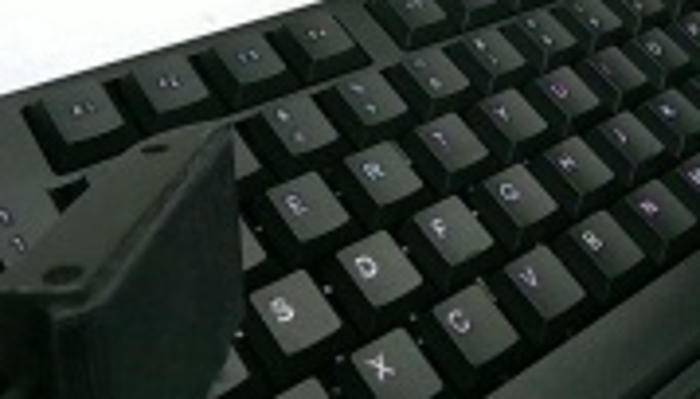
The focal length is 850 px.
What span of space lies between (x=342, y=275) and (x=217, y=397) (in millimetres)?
33

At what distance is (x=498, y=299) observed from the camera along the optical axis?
0.172 m

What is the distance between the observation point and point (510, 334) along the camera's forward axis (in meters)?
0.164

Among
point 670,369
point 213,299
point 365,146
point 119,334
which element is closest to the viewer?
point 119,334

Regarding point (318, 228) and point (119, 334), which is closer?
point (119, 334)

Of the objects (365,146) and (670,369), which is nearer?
(670,369)

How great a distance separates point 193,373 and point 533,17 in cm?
16.2

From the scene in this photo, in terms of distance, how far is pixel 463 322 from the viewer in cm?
16.3

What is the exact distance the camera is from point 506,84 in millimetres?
207

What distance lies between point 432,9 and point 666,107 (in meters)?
0.065

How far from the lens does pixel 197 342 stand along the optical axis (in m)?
0.089

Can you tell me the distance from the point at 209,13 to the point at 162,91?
5.8cm

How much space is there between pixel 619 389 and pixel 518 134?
2.43 inches

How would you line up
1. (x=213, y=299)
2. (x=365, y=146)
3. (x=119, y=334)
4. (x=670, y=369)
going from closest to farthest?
(x=119, y=334) < (x=213, y=299) < (x=670, y=369) < (x=365, y=146)

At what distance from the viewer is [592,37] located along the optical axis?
221mm

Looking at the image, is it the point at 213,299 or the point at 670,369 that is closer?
the point at 213,299

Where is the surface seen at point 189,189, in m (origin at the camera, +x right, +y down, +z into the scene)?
(-0.015, -0.001, 0.086)

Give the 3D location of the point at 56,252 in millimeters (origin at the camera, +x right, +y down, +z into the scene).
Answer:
(-23, 4, 72)

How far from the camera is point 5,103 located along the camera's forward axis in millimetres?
179

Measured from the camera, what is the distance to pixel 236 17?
235 millimetres

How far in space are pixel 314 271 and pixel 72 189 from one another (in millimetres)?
49

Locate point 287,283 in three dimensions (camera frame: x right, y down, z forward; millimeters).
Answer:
(-11, 15, 162)

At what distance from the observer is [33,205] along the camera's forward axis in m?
0.164
